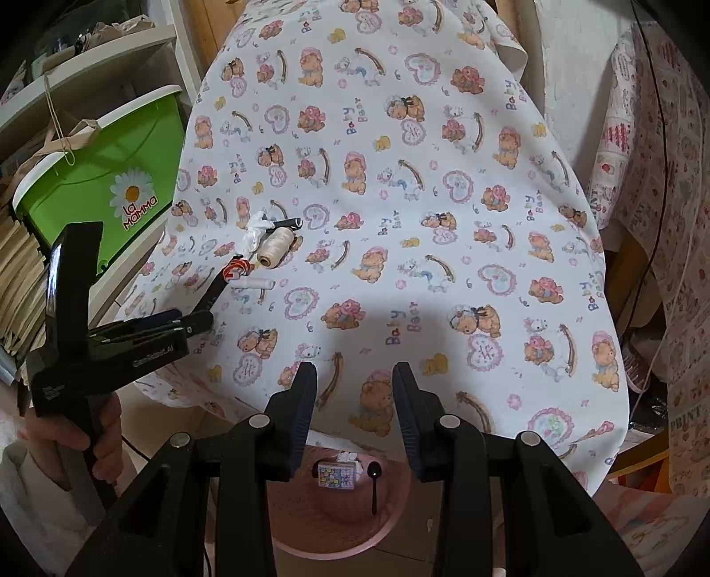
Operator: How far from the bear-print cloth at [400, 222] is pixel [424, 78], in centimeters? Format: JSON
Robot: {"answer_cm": 15.9}
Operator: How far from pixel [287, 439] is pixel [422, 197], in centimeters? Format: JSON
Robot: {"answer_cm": 26.9}
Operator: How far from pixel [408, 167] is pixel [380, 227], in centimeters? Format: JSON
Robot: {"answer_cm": 7.3}
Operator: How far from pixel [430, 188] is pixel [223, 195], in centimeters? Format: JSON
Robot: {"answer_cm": 26.6}
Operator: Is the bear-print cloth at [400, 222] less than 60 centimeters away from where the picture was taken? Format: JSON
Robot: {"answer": true}
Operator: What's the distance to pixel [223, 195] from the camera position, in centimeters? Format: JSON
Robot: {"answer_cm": 32.2}
